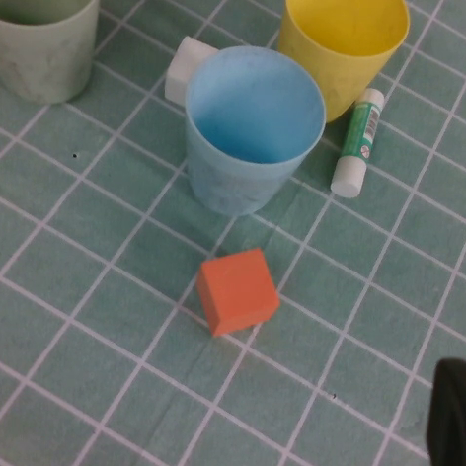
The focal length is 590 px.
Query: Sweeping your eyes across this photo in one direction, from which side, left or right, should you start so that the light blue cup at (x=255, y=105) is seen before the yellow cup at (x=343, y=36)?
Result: left
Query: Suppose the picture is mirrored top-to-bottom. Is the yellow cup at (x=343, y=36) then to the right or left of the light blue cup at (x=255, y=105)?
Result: right
